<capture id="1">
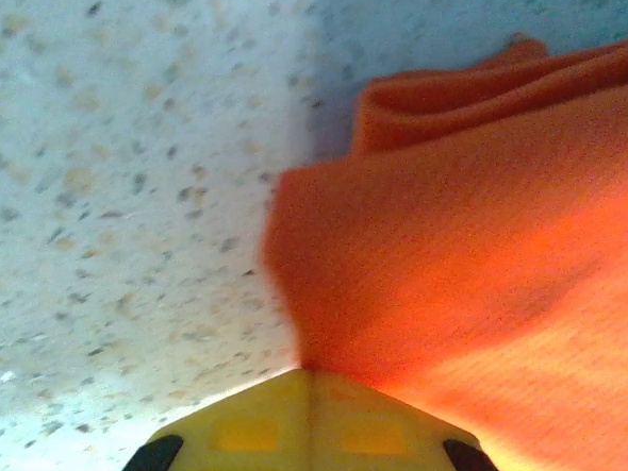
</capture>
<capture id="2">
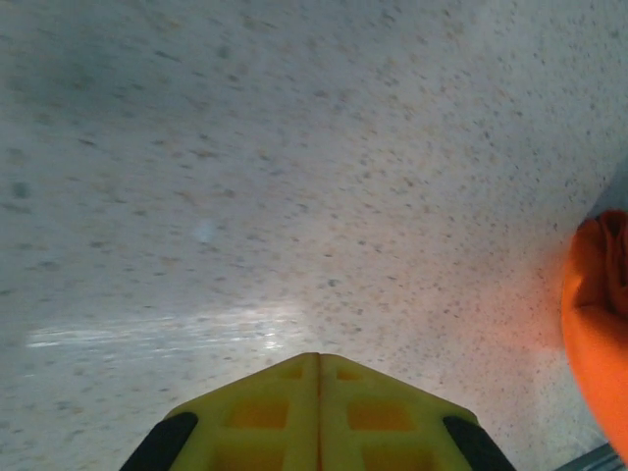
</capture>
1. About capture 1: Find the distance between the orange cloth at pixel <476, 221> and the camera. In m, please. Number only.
0.070
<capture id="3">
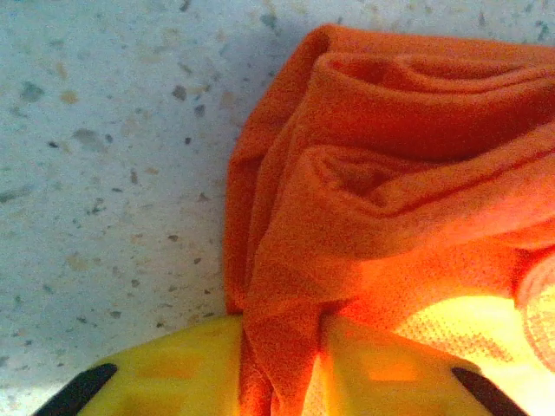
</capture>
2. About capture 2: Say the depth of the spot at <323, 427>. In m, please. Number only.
0.061
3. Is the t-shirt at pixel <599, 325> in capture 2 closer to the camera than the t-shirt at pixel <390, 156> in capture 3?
nope
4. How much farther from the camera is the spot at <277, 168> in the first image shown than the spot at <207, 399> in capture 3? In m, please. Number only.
0.023
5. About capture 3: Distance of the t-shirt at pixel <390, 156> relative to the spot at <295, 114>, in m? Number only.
0.023
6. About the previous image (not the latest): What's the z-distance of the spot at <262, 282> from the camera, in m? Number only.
0.180
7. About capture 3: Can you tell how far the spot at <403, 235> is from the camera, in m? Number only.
0.069
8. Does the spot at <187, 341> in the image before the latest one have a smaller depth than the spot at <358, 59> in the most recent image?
nope
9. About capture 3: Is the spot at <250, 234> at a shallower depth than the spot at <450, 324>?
yep
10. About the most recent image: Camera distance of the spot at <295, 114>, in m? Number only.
0.064
